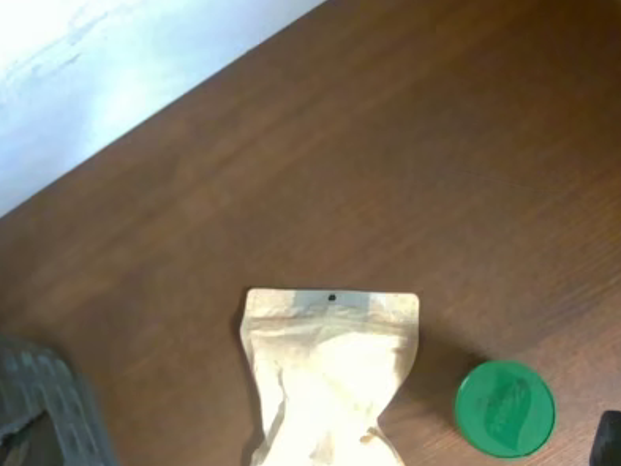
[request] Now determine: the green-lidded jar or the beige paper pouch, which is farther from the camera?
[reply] the beige paper pouch
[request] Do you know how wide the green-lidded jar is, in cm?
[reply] 6.4 cm
